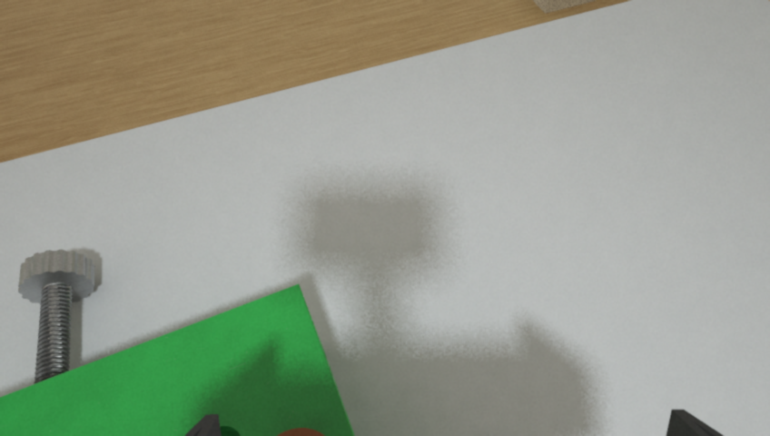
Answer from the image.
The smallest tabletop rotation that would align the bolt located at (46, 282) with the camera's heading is 15 deg.
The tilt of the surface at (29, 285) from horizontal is 90 deg.
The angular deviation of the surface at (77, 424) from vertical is 90 deg.
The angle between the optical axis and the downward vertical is 35 deg.
